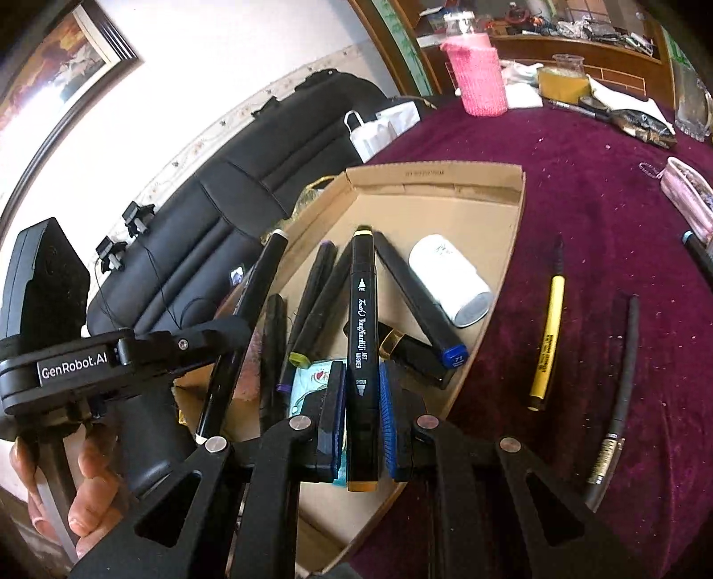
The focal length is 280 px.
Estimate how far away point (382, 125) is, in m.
0.79
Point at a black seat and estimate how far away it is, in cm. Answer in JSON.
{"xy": [250, 178], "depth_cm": 95.5}
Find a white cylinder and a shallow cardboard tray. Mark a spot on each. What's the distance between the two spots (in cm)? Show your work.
White cylinder: at (450, 281), depth ≈ 15.3 cm
Shallow cardboard tray: at (499, 214), depth ≈ 20.4 cm
Offset across the image ≈ 9.2 cm
Depth offset = 20.4 − 15.3 = 5.1 cm
Straight-line distance = √(offset across the image² + depth offset²) = √(9.2² + 5.1²) = 10.5 cm
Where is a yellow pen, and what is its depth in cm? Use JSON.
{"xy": [548, 339], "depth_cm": 13.0}
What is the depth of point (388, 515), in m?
0.12
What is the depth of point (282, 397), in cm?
16.9
